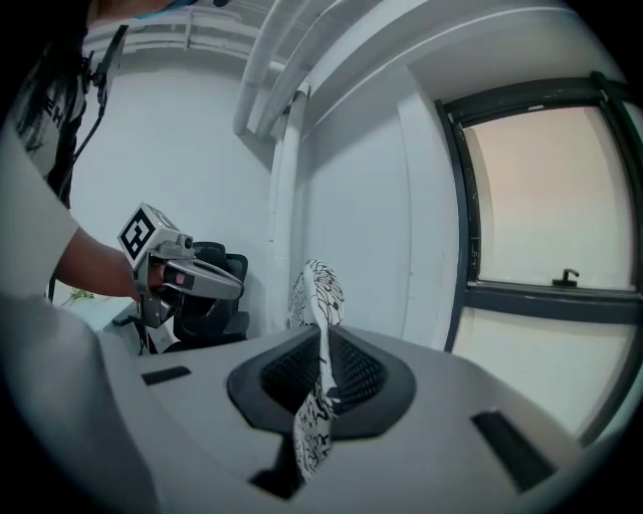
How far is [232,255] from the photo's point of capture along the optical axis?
92.3 centimetres

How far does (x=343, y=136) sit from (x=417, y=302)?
32.37 inches

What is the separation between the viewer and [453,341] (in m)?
0.468

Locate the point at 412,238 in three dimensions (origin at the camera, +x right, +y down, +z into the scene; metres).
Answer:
(0.252, -0.042, 0.399)

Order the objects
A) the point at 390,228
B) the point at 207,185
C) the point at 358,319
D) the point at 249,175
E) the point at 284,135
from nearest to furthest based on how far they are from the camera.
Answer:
the point at 390,228
the point at 358,319
the point at 284,135
the point at 207,185
the point at 249,175

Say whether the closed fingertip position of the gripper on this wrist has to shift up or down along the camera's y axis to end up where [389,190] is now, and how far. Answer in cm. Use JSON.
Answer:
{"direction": "up", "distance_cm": 26.8}

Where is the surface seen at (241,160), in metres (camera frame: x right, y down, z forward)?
(-0.661, -0.742, 1.012)

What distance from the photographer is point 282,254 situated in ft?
2.435

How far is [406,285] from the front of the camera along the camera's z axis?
425 mm

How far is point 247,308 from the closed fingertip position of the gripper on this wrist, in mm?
1240

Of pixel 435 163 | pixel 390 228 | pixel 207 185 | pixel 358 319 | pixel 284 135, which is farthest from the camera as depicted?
pixel 207 185

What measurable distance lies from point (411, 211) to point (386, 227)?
0.104m

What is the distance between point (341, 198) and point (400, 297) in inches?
19.52

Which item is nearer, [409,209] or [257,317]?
[409,209]

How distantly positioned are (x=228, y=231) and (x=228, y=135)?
0.801 m

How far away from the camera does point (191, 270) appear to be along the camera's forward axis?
15.6 centimetres

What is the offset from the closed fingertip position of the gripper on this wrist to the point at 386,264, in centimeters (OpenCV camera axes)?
(21.4, -1.4, 38.1)

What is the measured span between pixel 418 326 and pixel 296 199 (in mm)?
1024

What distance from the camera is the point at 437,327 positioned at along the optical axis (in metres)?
0.335

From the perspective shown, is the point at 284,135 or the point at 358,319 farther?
the point at 284,135

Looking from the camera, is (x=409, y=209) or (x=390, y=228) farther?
(x=390, y=228)

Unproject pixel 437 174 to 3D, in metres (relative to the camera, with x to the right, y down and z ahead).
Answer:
(0.306, -0.214, 0.328)

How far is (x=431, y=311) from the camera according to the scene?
0.343 metres

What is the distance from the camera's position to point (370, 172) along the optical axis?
0.542 metres

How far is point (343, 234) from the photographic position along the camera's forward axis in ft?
2.197

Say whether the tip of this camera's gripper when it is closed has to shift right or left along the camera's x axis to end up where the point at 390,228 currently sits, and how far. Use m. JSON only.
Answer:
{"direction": "right", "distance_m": 0.225}

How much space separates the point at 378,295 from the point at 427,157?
18.47 inches
